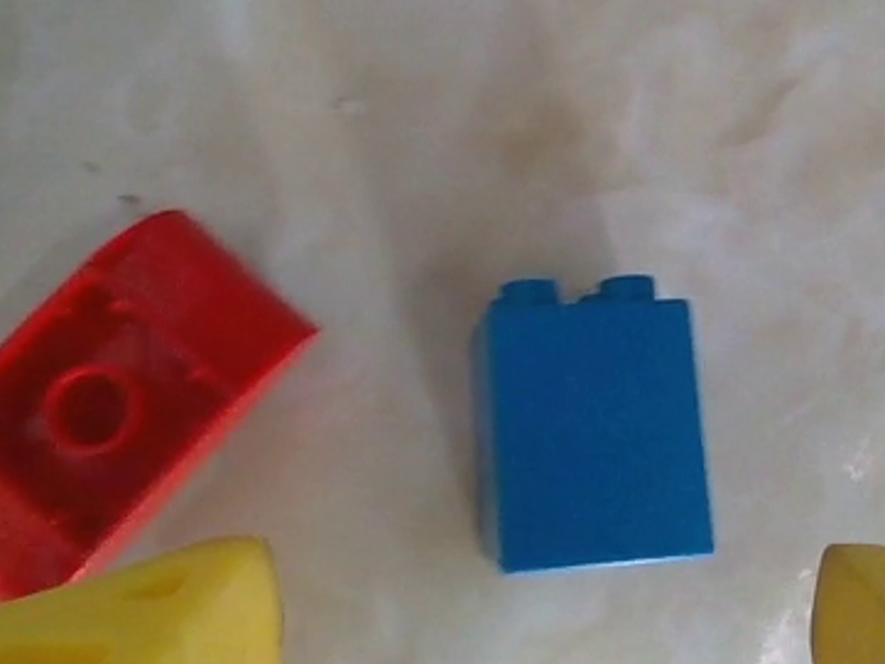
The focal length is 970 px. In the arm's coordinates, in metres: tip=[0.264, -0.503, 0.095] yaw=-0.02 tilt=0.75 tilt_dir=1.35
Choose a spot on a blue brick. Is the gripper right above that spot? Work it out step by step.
Blue brick: pixel (587, 388)
Where the gripper would land: (481, 561)
Gap right in the picture ≈ 0.014 m
Gap up in the picture ≈ 0.025 m
Picture right, in the arm's axes = (cos(yaw), sin(yaw)) = (cos(-0.02), sin(-0.02)) = (1.000, -0.020)
Picture up, in the arm's axes = (-sin(yaw), cos(yaw)) = (0.020, 1.000)
Move = gap right × picture right + gap up × picture up = 0.014 × (1.000, -0.020) + 0.025 × (0.020, 1.000) = (0.015, 0.025) m
Goal = tip + move = (0.264, -0.503) + (0.015, 0.025) = (0.279, -0.478) m
Distance to move = √(0.015² + 0.025²) = 0.029 m
Lined up (within 0.02 m)? 0.029 ≥ 0.02, so no
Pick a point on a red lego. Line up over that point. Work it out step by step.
Red lego: pixel (111, 390)
Where the gripper would land: (481, 561)
Gap right in the picture ≈ -0.056 m
Gap up in the picture ≈ 0.024 m
Picture right, in the arm's axes = (cos(yaw), sin(yaw)) = (cos(-0.02), sin(-0.02)) = (1.000, -0.020)
Picture up, in the arm's axes = (-sin(yaw), cos(yaw)) = (0.020, 1.000)
Move = gap right × picture right + gap up × picture up = -0.056 × (1.000, -0.020) + 0.024 × (0.020, 1.000) = (-0.056, 0.025) m
Goal = tip + move = (0.264, -0.503) + (-0.056, 0.025) = (0.208, -0.478) m
Distance to move = √((-0.056)² + 0.025²) = 0.061 m
Lined up before the move (within 0.02 m)? 0.061 ≥ 0.02, so no
